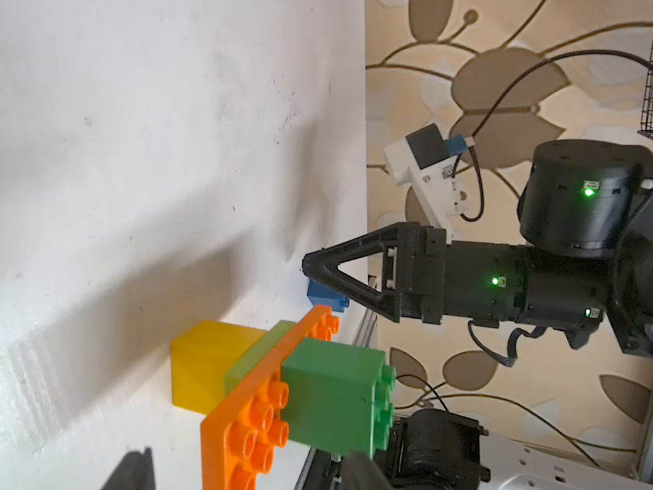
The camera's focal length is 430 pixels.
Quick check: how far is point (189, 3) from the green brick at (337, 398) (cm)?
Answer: 17.6 centimeters
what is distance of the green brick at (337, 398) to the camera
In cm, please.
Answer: 17.0 centimeters
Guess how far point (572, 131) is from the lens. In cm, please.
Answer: 62.4 centimeters
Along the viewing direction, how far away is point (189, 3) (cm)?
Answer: 18.8 centimeters
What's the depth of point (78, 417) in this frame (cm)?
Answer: 14.1 centimeters
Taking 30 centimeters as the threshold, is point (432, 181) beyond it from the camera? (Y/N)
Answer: Y
